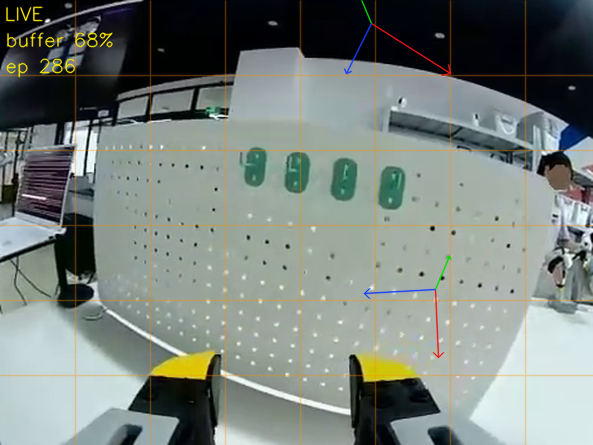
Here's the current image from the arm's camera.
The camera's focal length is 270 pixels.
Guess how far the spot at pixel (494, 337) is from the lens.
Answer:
0.244 m.
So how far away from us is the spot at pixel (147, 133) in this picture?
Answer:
0.342 m.
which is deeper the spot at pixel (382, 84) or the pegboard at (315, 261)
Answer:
The spot at pixel (382, 84).
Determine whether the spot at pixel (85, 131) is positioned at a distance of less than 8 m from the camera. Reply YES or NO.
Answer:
YES.
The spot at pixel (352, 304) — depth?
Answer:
0.290 m.
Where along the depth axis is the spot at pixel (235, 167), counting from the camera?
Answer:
0.308 m.
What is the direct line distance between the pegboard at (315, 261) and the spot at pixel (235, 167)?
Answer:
0.145 m.
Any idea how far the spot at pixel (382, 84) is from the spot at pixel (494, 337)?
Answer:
2.873 m.
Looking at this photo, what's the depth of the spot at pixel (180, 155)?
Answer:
0.328 m.
